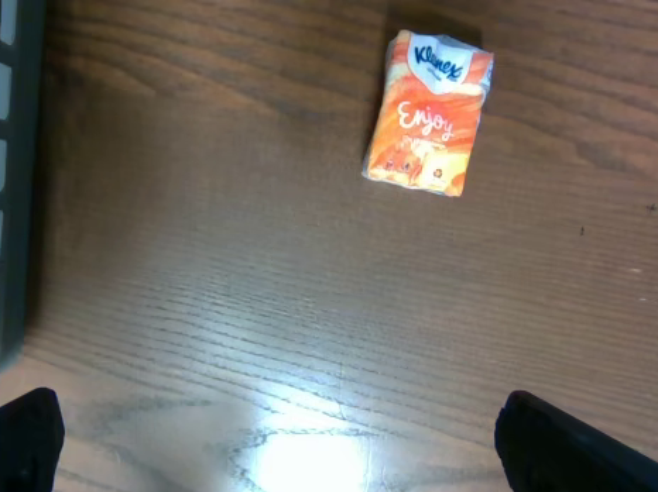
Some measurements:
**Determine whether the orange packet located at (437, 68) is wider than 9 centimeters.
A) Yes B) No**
B

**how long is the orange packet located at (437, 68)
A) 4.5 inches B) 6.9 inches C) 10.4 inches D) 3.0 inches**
D

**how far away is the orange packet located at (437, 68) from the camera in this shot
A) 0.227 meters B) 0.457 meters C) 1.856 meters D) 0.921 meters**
A

